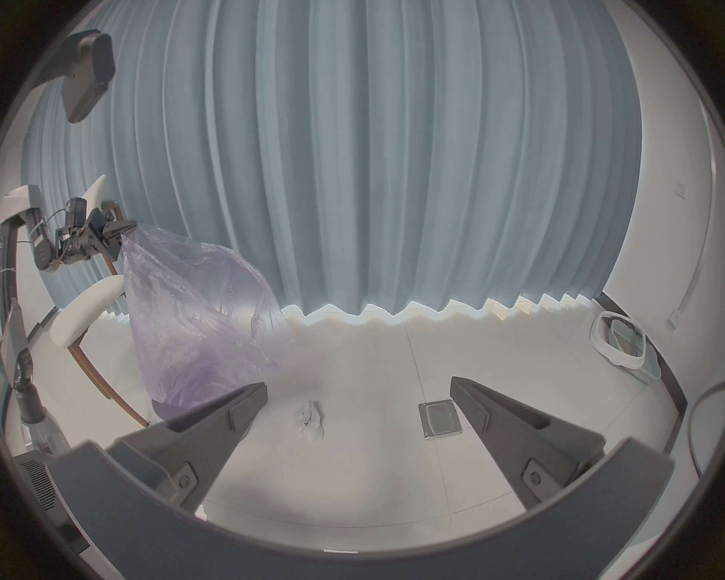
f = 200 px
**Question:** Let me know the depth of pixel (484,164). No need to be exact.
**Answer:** It's about 0.48 m away.

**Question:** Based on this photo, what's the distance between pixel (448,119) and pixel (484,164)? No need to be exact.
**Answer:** 0.18 m

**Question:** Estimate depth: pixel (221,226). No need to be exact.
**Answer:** Approximately 0.64 m.

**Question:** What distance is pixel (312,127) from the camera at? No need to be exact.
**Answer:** The camera is 0.48 m from pixel (312,127).

